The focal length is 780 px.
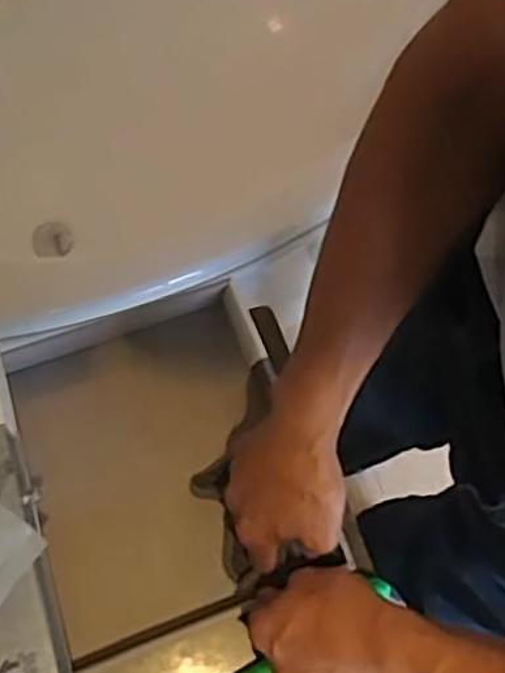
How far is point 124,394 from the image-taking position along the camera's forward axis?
26.02 inches

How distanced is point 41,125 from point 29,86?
9.5cm

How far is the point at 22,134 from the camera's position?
66.69 inches

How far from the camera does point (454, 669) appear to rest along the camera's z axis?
433 mm

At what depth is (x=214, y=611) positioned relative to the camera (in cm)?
62.0

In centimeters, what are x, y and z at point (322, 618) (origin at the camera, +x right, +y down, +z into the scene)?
(3.9, 16.3, 49.8)

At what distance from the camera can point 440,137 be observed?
1.349 feet

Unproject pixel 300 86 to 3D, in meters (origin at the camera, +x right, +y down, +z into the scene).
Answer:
(0.129, -0.670, 2.038)

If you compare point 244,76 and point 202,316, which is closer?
point 202,316

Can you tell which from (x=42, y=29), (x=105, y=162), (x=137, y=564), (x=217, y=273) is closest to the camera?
(x=137, y=564)

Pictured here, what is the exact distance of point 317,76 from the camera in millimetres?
2021

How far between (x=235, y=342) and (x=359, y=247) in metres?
0.25

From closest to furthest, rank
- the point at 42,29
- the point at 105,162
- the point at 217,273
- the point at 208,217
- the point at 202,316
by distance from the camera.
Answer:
the point at 202,316, the point at 217,273, the point at 42,29, the point at 105,162, the point at 208,217

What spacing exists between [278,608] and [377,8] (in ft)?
5.76

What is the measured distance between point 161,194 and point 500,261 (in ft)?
5.18

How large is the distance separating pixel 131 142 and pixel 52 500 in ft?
4.51

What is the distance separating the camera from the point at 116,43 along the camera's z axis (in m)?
1.73

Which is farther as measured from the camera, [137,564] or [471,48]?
[137,564]

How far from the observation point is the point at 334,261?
47.4 cm

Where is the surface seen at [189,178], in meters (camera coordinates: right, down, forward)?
(-0.160, -0.408, 1.951)

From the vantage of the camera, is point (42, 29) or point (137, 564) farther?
point (42, 29)

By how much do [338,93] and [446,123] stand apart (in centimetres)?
174.5

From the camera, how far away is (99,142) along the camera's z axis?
1.80 m
